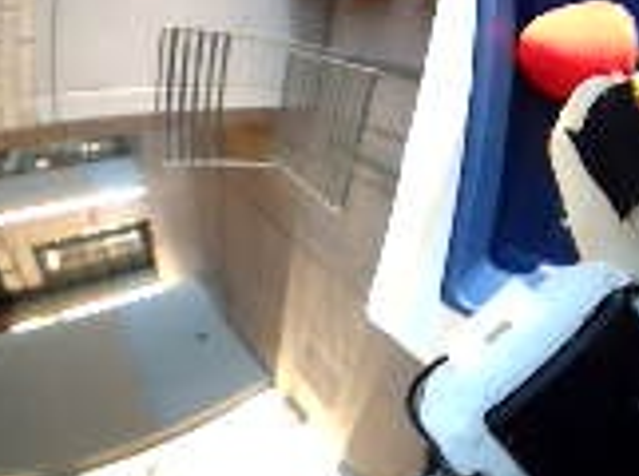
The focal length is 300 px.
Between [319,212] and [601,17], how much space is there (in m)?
1.66

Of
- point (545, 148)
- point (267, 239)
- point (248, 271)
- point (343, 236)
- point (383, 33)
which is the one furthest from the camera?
point (248, 271)

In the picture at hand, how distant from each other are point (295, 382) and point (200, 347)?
1.37 meters

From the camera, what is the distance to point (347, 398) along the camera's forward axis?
7.133 feet

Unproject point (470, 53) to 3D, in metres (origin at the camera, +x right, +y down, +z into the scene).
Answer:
(0.139, -0.165, 0.220)

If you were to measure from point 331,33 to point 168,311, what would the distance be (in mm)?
3760

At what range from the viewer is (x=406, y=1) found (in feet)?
3.04

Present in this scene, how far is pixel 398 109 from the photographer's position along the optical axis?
44.80 inches

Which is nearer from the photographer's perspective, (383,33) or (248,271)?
(383,33)

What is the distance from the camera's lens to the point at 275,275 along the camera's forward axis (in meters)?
2.41

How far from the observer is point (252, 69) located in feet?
3.75

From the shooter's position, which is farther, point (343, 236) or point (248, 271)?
point (248, 271)

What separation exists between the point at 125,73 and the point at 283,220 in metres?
1.37

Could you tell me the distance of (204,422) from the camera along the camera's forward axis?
2871 millimetres

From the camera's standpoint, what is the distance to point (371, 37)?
3.652 feet

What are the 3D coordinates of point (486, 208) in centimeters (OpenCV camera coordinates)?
(12.2, -1.8, 20.2)

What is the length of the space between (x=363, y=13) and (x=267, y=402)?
353.9 centimetres

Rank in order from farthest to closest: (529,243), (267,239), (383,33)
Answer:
(267,239) > (383,33) > (529,243)

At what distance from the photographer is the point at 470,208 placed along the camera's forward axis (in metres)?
0.18

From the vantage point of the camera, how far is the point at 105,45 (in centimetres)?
77.2

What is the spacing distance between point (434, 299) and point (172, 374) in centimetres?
367.1

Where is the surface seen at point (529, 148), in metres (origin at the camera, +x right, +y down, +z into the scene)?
(0.176, -0.068, 0.208)
